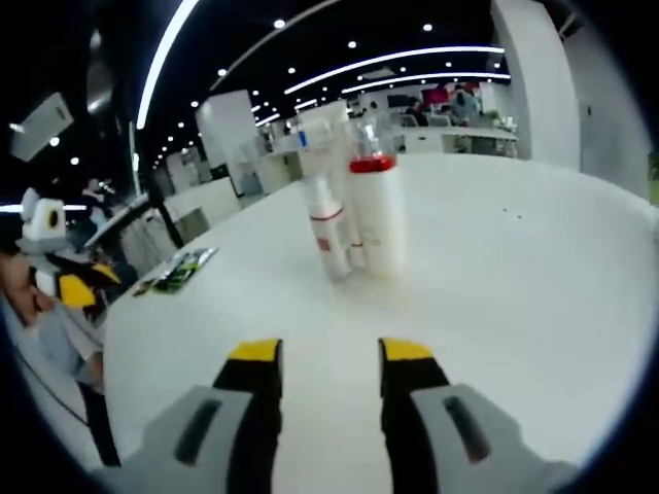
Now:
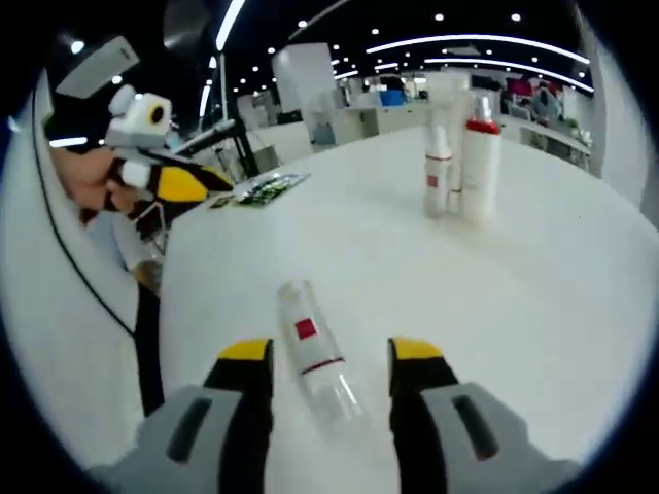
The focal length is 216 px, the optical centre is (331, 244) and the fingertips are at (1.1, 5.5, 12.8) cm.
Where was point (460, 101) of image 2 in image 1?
[340, 139]
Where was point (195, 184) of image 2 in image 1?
[84, 291]
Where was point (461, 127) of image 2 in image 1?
[346, 171]
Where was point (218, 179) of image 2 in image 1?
[110, 279]
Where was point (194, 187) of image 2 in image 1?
[85, 294]
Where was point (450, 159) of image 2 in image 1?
[339, 213]
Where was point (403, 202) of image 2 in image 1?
[305, 267]
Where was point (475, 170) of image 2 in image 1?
[371, 218]
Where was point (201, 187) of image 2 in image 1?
[89, 293]
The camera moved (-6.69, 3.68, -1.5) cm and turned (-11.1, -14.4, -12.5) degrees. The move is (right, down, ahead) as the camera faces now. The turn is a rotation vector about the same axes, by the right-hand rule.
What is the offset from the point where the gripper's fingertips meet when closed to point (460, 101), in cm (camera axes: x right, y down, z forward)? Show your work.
In image 1: (340, 139)
Lens distortion: too large to triangulate
Depth by eye ≈ 16.2 cm
Right of the camera ≈ 14.0 cm
Down from the camera ≈ -15.5 cm
From the fingertips = (right, down, depth) − fingertips = (14.0, -15.5, 16.2) − (1.1, 5.5, 12.8) = (12.9, -21.0, 3.4) cm
Is that point where the fingertips would close? no
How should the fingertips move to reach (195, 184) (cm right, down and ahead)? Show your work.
In image 1: (84, 291)
Lens distortion: too large to triangulate
Depth by eye ≈ 15.2 cm
Right of the camera ≈ -11.6 cm
Down from the camera ≈ -5.1 cm
From the fingertips = (right, down, depth) − fingertips = (-11.6, -5.1, 15.2) − (1.1, 5.5, 12.8) = (-12.7, -10.6, 2.4) cm
Is that point where the fingertips would close? no
